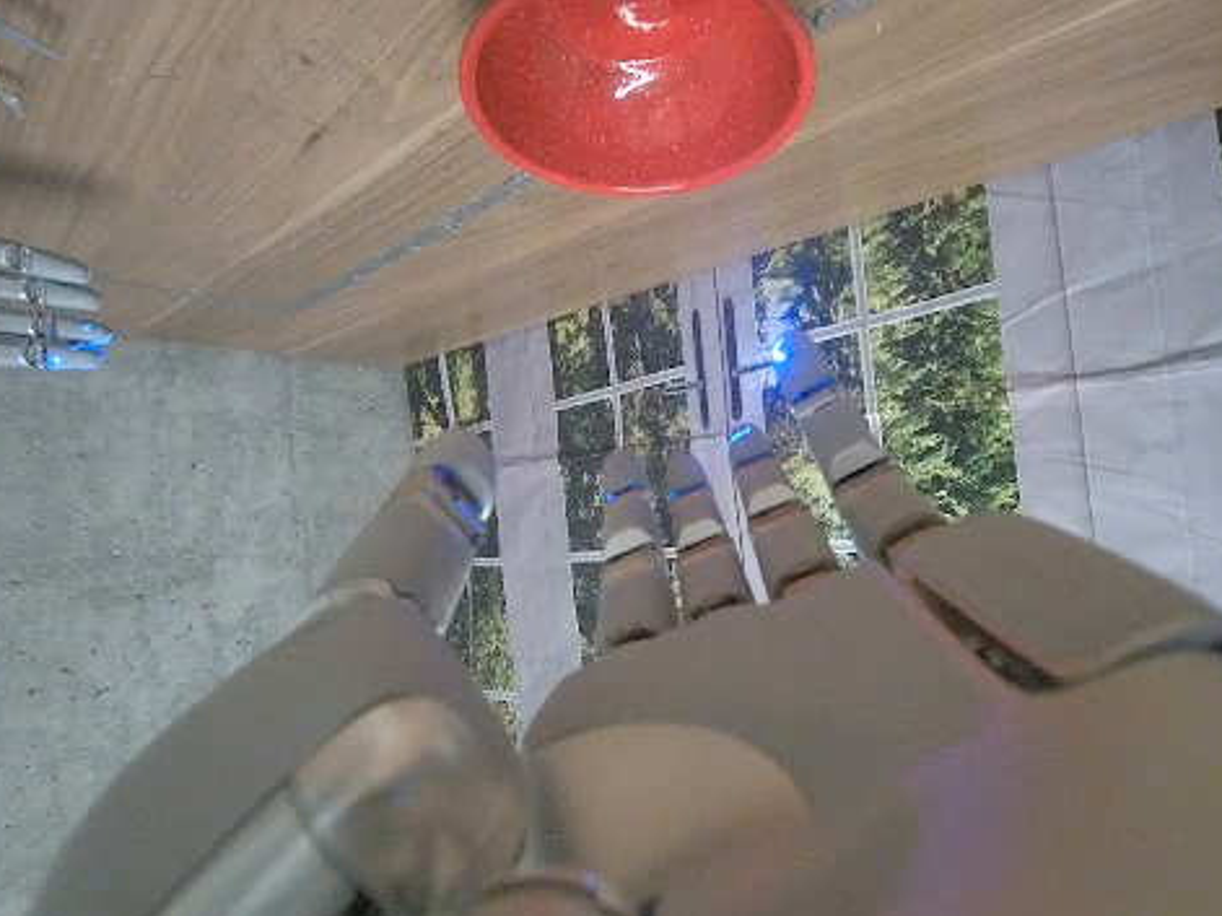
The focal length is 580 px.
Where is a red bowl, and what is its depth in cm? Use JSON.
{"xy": [639, 97], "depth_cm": 31.8}
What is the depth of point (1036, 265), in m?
0.472
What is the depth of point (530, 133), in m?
0.305
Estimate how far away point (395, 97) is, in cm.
33.7
